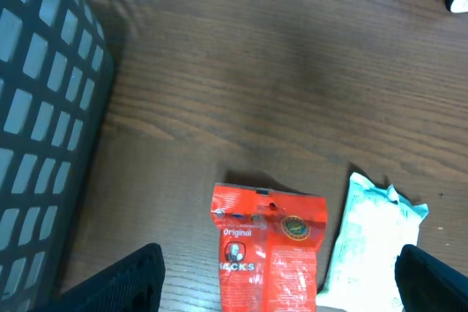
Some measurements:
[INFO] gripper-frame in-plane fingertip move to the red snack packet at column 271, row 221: 0.6 cm to the left, 9.4 cm down
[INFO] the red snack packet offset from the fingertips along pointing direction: 13.9 cm
